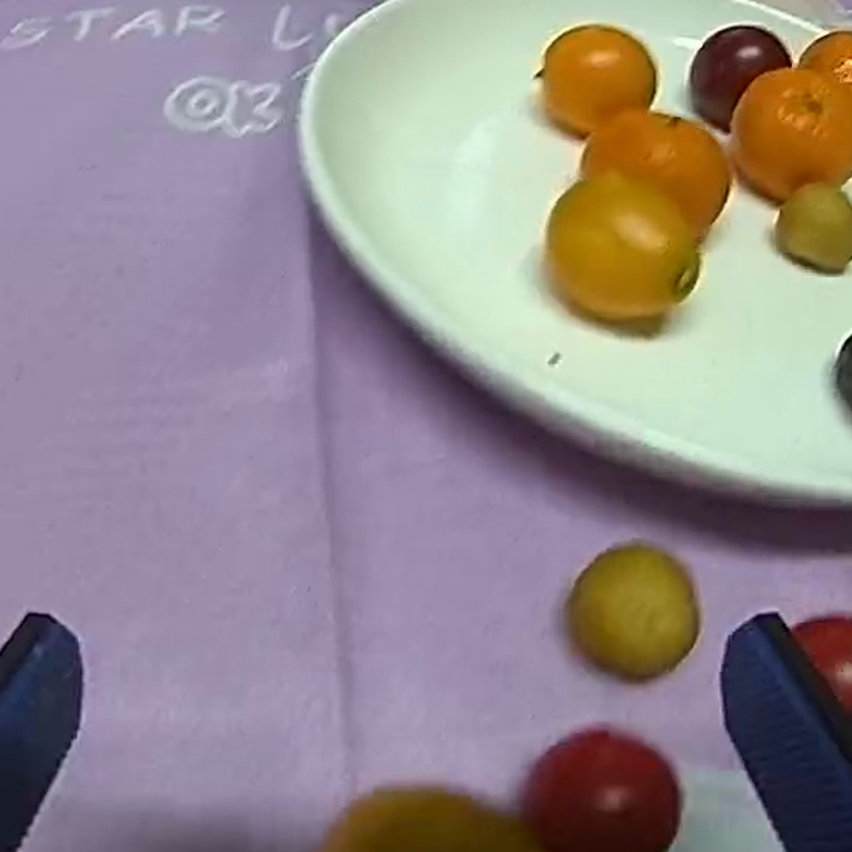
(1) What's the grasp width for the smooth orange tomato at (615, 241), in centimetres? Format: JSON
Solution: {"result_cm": 3.9}
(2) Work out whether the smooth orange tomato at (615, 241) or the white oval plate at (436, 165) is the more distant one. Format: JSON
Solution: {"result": "white oval plate"}
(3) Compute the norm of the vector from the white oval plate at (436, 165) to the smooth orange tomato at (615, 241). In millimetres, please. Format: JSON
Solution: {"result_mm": 81}
